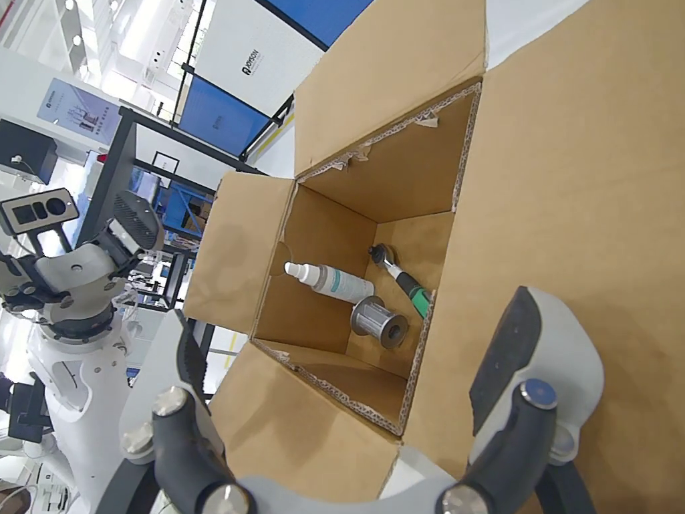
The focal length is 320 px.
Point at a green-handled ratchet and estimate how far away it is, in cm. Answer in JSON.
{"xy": [404, 277], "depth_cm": 42.1}
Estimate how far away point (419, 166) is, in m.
0.318
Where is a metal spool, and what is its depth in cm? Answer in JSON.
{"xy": [375, 323], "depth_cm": 39.3}
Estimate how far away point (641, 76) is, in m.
0.128
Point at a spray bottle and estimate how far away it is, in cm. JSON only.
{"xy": [330, 281], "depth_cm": 43.0}
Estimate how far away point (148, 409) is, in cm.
8.0
